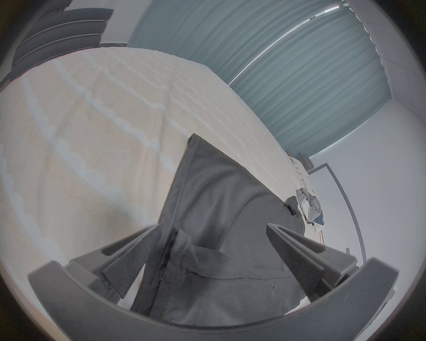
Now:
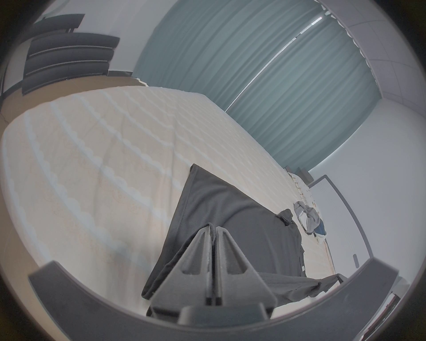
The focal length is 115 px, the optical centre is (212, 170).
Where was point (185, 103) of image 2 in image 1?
[184, 68]
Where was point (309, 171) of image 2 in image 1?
[310, 157]
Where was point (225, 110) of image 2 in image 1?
[229, 84]
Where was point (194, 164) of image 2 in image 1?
[194, 135]
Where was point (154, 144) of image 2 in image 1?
[138, 105]
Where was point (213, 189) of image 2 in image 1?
[219, 170]
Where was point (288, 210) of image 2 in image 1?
[294, 197]
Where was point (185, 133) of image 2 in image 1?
[182, 96]
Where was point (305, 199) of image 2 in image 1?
[305, 186]
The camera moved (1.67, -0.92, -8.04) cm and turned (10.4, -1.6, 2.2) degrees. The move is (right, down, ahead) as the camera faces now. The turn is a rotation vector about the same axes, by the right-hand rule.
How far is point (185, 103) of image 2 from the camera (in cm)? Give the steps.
In image 1: (184, 68)
Lens distortion: too large to triangulate
Depth ≈ 57.6 cm
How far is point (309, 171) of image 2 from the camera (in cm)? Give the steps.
In image 1: (310, 157)
Lens distortion: too large to triangulate
Depth ≈ 167.5 cm
